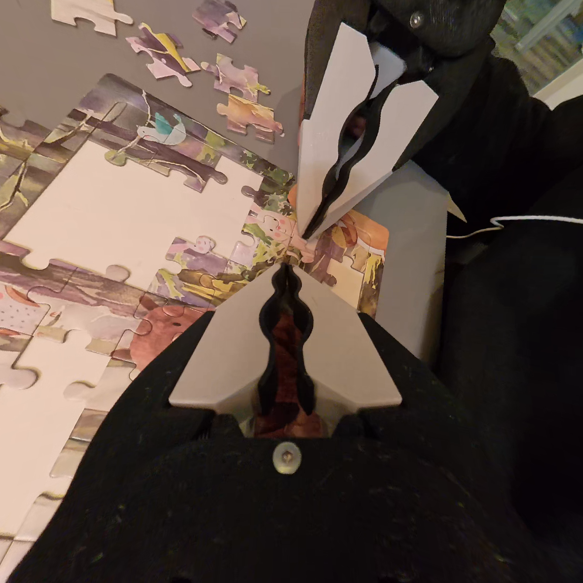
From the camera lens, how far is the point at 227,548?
3.9 centimetres

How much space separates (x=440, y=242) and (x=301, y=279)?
0.583 ft

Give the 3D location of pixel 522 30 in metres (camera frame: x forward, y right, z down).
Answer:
(2.540, 2.398, -2.713)

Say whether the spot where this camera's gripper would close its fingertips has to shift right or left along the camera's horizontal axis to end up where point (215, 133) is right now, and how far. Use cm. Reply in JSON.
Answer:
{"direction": "left", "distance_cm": 5.2}

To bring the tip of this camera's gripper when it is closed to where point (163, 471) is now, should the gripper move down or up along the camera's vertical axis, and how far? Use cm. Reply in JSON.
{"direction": "down", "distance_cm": 5.0}

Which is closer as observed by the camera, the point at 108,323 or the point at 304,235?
the point at 108,323

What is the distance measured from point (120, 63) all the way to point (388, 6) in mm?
156

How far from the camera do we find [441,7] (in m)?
0.112

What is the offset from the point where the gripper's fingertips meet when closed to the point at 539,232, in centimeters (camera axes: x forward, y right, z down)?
(2.2, 17.7, -2.8)

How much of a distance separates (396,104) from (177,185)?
5.13 inches

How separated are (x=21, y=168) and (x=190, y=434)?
0.514ft

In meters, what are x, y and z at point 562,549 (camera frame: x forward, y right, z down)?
(0.113, 0.125, 0.119)

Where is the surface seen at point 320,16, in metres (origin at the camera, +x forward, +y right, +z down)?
(0.111, 0.013, -0.125)

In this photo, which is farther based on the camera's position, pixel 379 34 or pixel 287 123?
pixel 287 123

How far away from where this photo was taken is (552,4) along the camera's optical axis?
8.928ft

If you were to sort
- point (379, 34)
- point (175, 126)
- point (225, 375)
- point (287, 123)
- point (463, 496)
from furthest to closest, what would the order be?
point (287, 123), point (175, 126), point (379, 34), point (225, 375), point (463, 496)

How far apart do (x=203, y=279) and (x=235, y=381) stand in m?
0.084

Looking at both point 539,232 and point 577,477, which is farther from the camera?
point 539,232

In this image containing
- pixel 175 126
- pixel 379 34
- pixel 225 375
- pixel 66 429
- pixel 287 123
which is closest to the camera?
pixel 225 375

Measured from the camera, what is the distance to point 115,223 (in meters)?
0.130

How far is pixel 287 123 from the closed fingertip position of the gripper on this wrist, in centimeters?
12.5

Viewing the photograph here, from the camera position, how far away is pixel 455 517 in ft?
0.140

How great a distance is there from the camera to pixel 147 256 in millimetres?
132

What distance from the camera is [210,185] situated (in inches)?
6.10

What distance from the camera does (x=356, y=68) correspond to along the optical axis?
4.76 inches

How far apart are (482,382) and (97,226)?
240mm

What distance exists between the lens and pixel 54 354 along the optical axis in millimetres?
108
